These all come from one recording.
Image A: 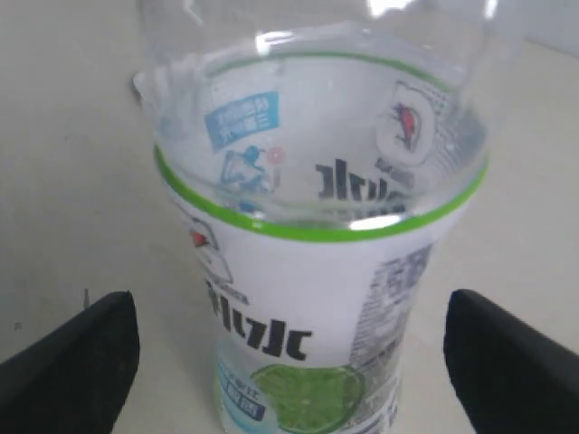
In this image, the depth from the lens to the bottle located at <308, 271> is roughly 0.080 metres.
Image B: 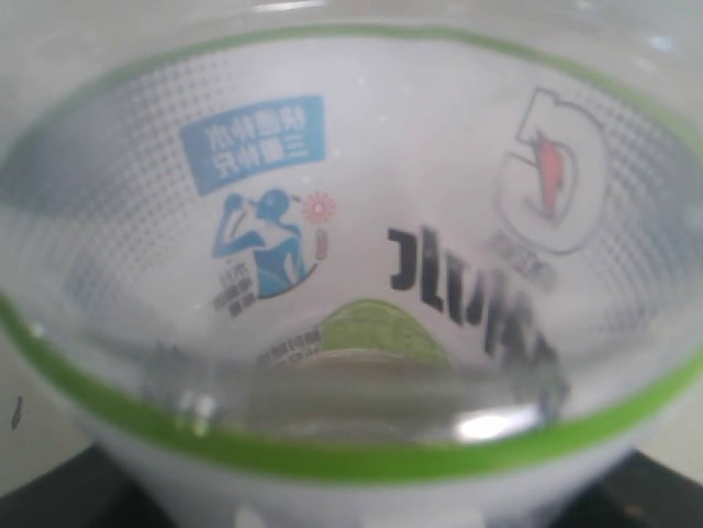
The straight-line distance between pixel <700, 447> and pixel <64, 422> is 0.214 metres.
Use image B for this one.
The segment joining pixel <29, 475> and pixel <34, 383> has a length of 0.039 metres.
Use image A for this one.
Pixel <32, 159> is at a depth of 0.330 metres.
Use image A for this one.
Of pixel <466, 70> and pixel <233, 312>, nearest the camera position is pixel <233, 312>.
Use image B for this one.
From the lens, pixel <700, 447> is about 0.175 metres away.
